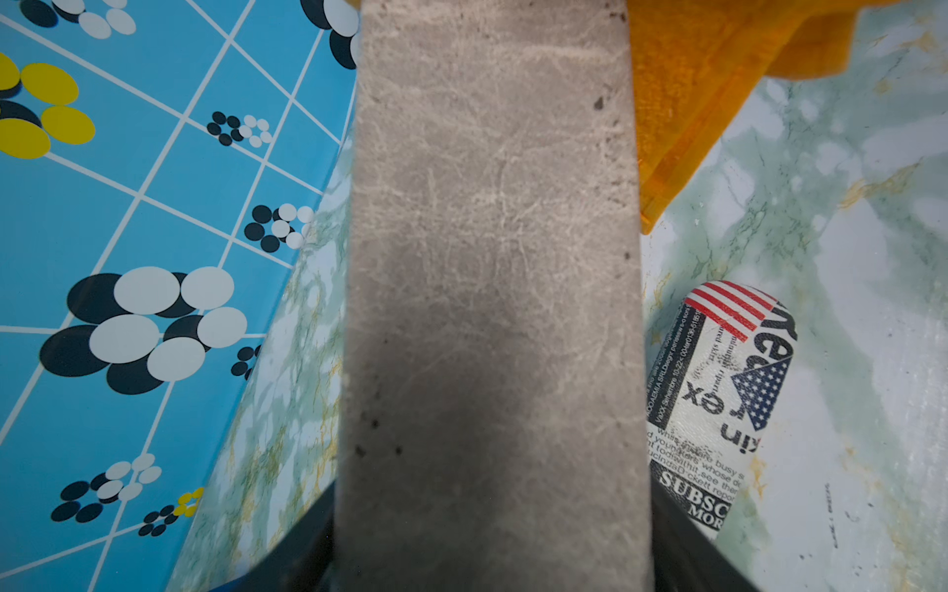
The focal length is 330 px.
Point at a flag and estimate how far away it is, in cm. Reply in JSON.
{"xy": [735, 305], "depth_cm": 19.8}
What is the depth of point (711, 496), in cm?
17.7
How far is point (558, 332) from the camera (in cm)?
6.9
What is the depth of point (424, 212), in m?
0.072
